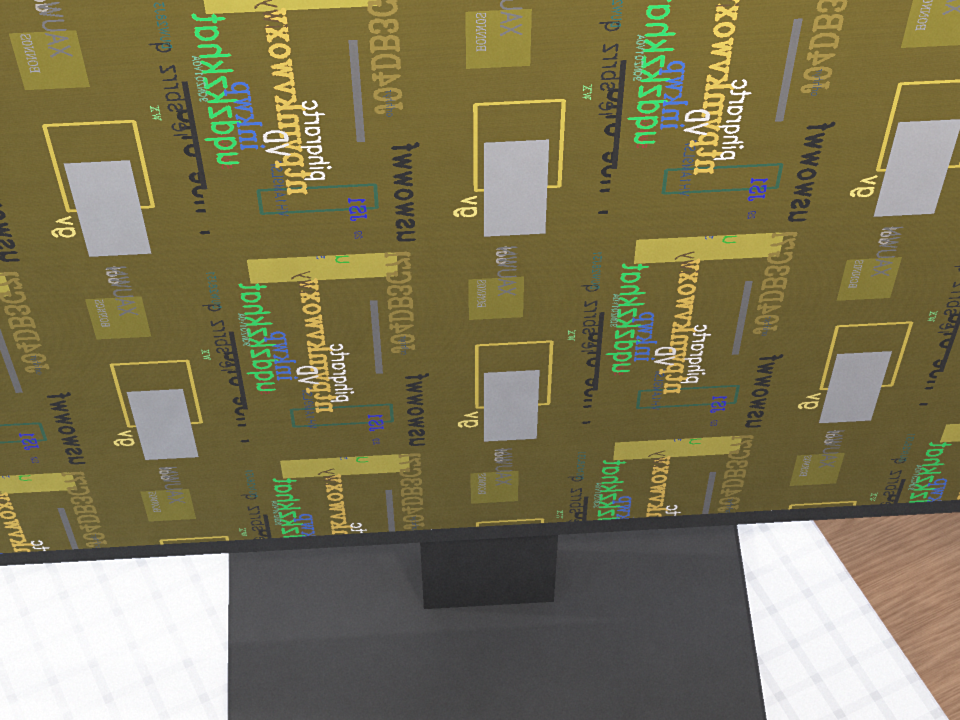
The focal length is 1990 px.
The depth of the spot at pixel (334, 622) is 834mm.
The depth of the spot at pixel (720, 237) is 617mm.
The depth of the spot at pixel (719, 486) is 747mm.
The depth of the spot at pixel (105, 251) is 603mm.
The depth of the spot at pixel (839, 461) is 737mm.
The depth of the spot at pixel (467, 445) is 711mm.
